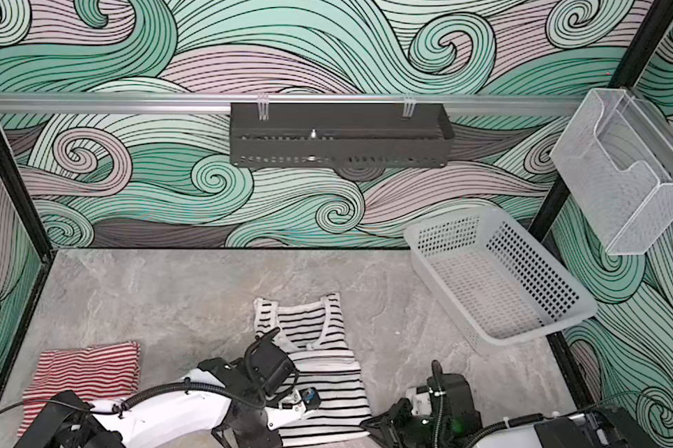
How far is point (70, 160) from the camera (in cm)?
109.1
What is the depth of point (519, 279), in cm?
114.2
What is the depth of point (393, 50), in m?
0.910
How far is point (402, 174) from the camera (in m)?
1.119
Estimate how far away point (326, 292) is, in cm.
114.6
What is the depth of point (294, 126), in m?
0.965
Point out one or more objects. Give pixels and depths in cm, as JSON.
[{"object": "white plastic laundry basket", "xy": [497, 286], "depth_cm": 115.7}]
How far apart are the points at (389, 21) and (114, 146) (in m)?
0.588
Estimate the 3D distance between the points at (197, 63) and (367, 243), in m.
0.591
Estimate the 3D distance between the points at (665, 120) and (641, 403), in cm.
49.2
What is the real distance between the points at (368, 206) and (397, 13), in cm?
43.1
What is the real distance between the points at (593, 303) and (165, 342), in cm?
87.0
